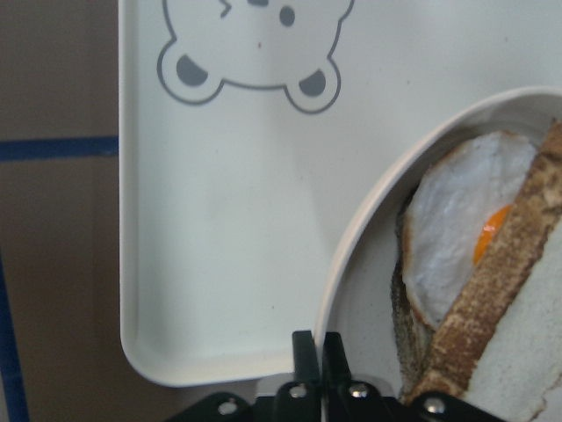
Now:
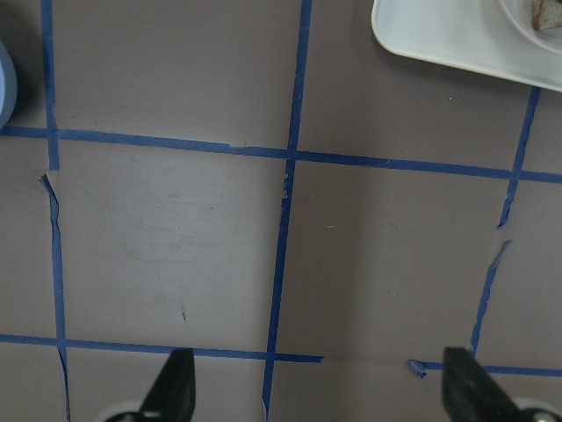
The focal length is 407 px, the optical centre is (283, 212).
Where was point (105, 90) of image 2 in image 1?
out of view
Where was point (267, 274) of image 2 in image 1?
out of view
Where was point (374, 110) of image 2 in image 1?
out of view
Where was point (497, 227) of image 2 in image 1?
out of view
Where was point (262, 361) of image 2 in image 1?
out of view
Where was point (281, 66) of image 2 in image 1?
out of view
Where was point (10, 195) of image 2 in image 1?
out of view
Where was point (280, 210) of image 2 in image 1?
out of view
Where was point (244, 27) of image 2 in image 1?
out of view
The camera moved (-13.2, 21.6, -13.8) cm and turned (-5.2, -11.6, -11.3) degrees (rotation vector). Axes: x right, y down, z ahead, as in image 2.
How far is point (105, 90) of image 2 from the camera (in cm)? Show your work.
In image 1: out of view, so can't triangulate
Estimated depth ≈ 39.7 cm
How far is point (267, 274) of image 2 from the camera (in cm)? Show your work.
In image 1: out of view, so can't triangulate
Estimated depth ≈ 45.4 cm
